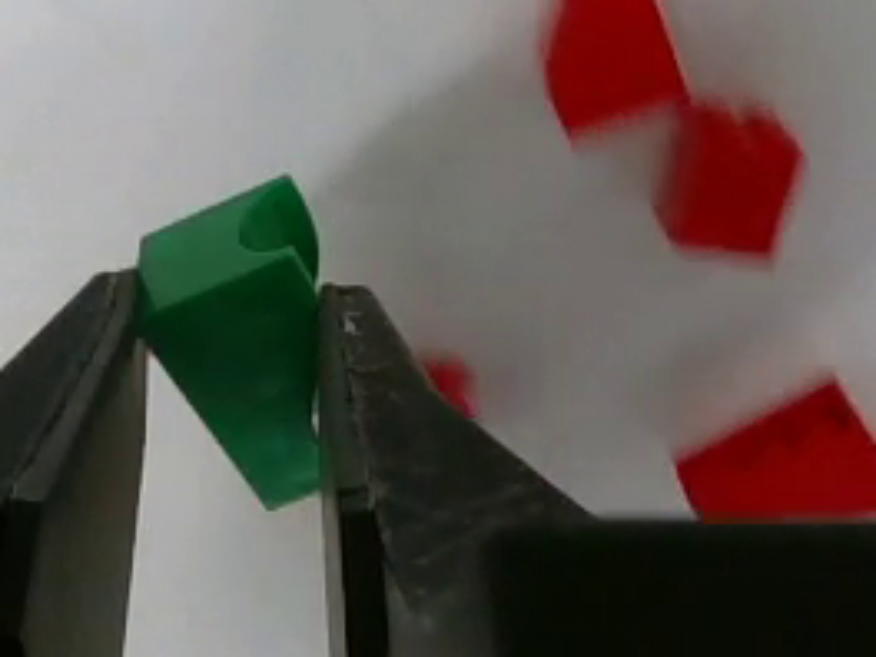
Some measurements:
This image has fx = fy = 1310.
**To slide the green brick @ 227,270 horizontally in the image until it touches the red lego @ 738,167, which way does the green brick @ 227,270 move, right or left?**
Right.

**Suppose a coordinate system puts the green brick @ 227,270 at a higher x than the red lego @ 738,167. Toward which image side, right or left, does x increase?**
Left.

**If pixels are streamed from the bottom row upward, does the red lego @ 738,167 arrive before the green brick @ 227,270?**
No.

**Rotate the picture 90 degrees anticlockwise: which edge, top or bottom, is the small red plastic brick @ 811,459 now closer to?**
Top.

